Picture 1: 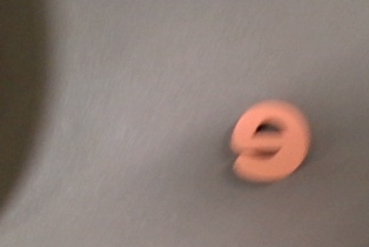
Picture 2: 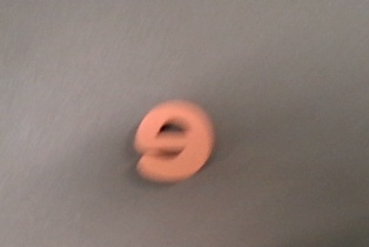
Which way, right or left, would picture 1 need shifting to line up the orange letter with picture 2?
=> left
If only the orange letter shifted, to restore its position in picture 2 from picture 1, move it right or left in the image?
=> left
